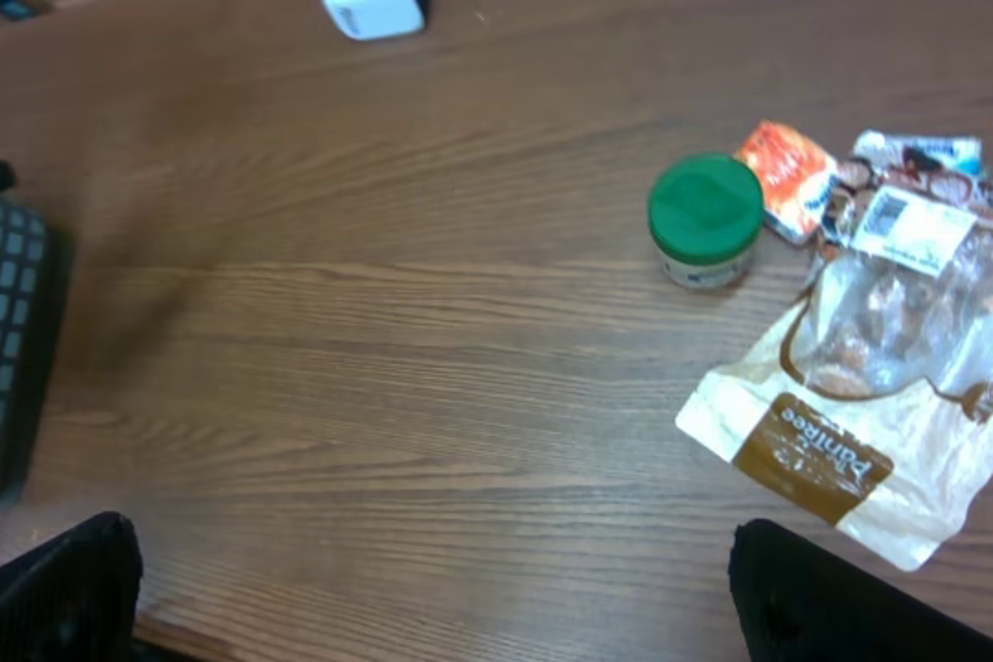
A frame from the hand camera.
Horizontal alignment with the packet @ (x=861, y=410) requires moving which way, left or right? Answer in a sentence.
In this image, the packet @ (x=861, y=410) sits on the gripper's right.
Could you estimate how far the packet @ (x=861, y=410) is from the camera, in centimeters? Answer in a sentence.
The estimated depth of the packet @ (x=861, y=410) from the camera is 34.3cm.
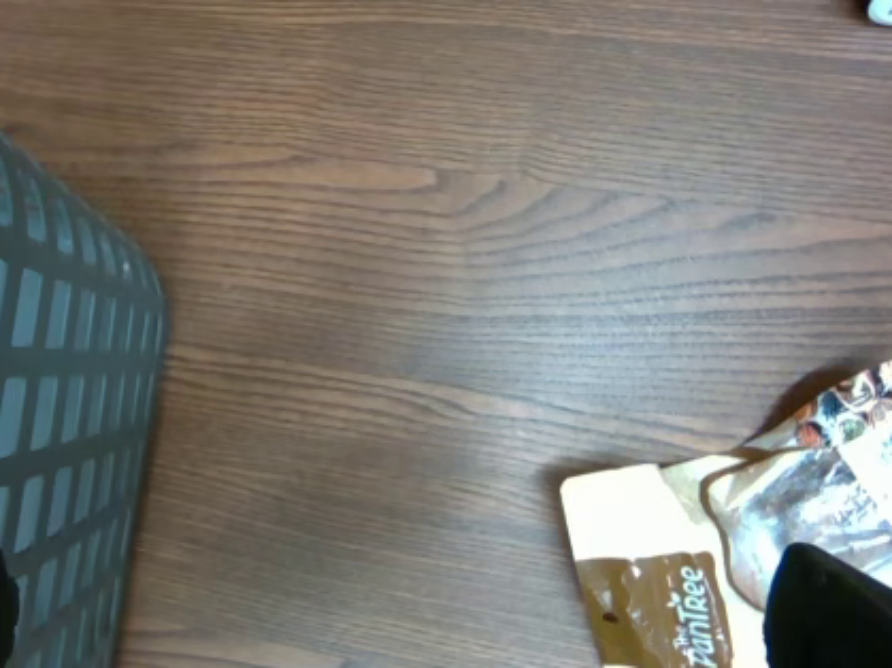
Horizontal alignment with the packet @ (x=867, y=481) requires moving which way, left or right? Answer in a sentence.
In this image, the packet @ (x=867, y=481) sits on the gripper's right.
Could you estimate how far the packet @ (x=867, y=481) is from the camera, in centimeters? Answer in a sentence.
The estimated depth of the packet @ (x=867, y=481) from the camera is 33.2cm.
